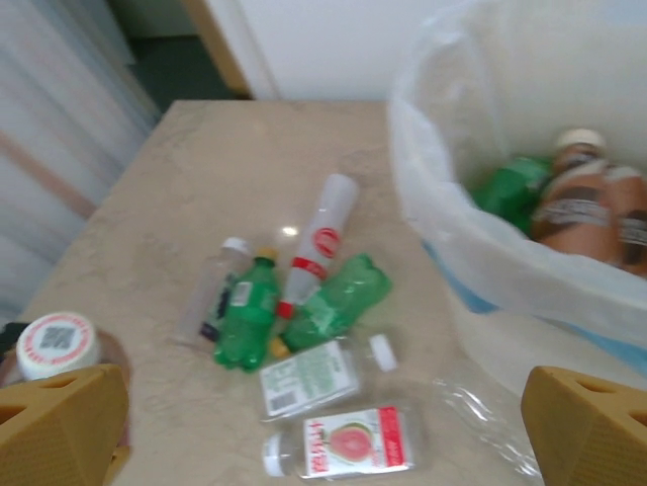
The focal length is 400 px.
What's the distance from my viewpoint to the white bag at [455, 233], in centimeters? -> 18.1 cm
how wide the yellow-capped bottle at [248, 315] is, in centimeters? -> 6.2 cm
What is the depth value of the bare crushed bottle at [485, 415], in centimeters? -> 39.6 cm
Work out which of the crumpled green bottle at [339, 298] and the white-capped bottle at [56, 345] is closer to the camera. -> The white-capped bottle
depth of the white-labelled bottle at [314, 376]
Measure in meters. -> 0.425 m
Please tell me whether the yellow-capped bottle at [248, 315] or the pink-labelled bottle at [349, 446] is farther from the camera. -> The yellow-capped bottle
